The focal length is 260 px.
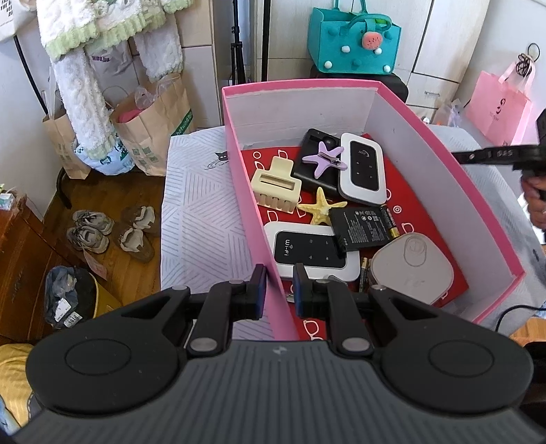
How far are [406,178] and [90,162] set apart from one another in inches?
42.38

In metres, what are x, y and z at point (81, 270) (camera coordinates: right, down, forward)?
(-0.544, 0.145, 0.582)

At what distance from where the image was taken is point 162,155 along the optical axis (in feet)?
2.876

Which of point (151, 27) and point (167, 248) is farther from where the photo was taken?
point (151, 27)

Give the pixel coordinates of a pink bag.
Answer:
(497,103)

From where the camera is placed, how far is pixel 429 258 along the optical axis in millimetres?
211

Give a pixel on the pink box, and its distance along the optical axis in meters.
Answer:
(442, 169), 0.226 meters

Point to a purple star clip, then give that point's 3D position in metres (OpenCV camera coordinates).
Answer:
[327, 160], at (0.063, -0.071, 0.288)

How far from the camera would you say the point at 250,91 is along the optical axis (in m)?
0.260

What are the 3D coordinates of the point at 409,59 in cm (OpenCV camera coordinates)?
(60.3, -70.8, 86.0)

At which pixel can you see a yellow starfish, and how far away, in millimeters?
(322, 207), 274 millimeters

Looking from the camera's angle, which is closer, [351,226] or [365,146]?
[351,226]

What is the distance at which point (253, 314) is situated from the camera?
0.318ft

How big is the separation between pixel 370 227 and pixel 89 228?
1.121 metres

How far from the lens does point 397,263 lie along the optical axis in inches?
8.49

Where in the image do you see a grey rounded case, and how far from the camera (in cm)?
(414,266), 20.9 cm

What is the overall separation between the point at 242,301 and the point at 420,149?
262 mm

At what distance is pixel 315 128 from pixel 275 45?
2.378 feet

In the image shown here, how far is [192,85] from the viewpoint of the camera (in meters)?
1.020

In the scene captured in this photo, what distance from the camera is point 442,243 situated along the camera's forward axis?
24.2 cm

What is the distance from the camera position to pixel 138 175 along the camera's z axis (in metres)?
1.145

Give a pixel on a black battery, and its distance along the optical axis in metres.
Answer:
(358,228), 0.253 metres

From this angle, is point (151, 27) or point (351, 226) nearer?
point (351, 226)
